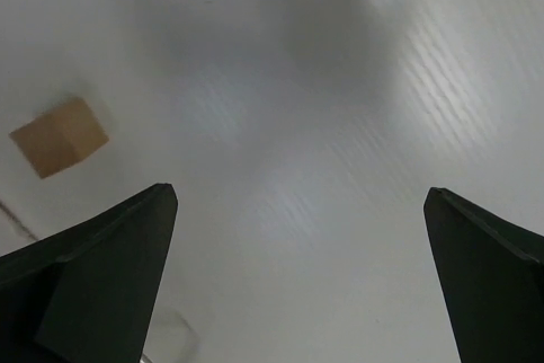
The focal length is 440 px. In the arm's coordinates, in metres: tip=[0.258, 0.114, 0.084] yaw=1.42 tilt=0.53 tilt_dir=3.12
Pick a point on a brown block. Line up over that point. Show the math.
Brown block: pixel (64, 136)
Where the gripper would land: (311, 116)
Offset right in the picture ≈ -0.127 m
Offset up in the picture ≈ -0.005 m
Picture right, in the arm's axes = (cos(yaw), sin(yaw)) = (cos(1.42), sin(1.42)) = (0.150, 0.989)
Picture up, in the arm's axes = (-sin(yaw), cos(yaw)) = (-0.989, 0.150)
Move = offset right × picture right + offset up × picture up = -0.127 × (0.150, 0.989) + (-0.005) × (-0.989, 0.150) = (-0.014, -0.126) m
Goal = tip + move = (0.258, 0.114) + (-0.014, -0.126) = (0.244, -0.012) m
Distance to move = √((-0.014)² + (-0.126)²) = 0.127 m
Lined up to begin with (within 0.02 m)? 0.127 ≥ 0.02, so no
